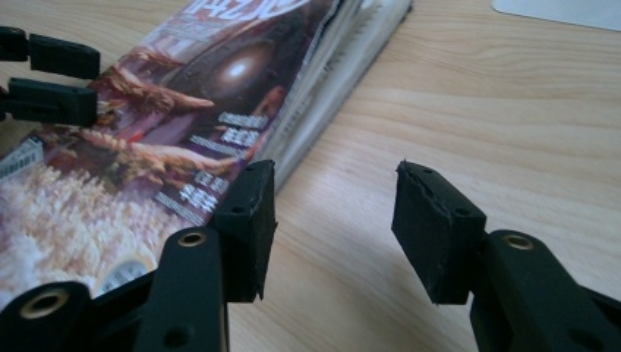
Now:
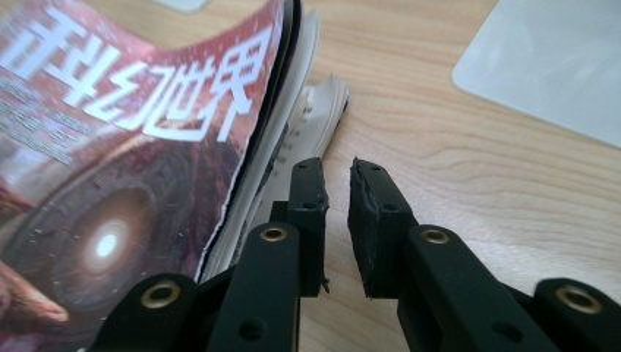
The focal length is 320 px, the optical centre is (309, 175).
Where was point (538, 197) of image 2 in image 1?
[570, 70]
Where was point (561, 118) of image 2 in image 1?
[589, 20]
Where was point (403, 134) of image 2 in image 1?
[454, 42]
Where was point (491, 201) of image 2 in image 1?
[530, 76]
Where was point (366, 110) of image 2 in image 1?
[423, 31]
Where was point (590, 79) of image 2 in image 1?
out of view
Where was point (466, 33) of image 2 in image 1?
out of view
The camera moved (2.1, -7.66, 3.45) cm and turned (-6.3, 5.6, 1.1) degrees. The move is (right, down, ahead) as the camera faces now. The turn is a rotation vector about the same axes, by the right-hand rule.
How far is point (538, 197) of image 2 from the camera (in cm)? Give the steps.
In image 1: (570, 70)
Lens distortion: small
With the camera's turn undone = (570, 70) rotated by (6.3, -5.6, -1.1) degrees = (529, 34)
Shift in y = 34 - 197 = -163 px
Pixels from centre = 34 - 175 = -141 px
Depth = (focal length * move down - pixels from centre * move ahead) / shift = (320 * (-7.66) - (-141) * 3.45) / (-163) = (-2451.2 - (-486.45)) / (-163) = -1964.75 / (-163) = 12.1 cm
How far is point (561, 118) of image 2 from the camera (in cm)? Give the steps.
In image 1: (589, 20)
Lens distortion: small
With the camera's turn undone = (589, 20) rotated by (6.3, -5.6, -1.1) degrees = (549, -17)
Shift in y = -17 - 118 = -135 px
Pixels from centre = -17 - 175 = -192 px
Depth = (focal length * move down - pixels from centre * move ahead) / shift = (320 * (-7.66) - (-192) * 3.45) / (-135) = (-2451.2 - (-662.4)) / (-135) = -1788.8 / (-135) = 13.3 cm
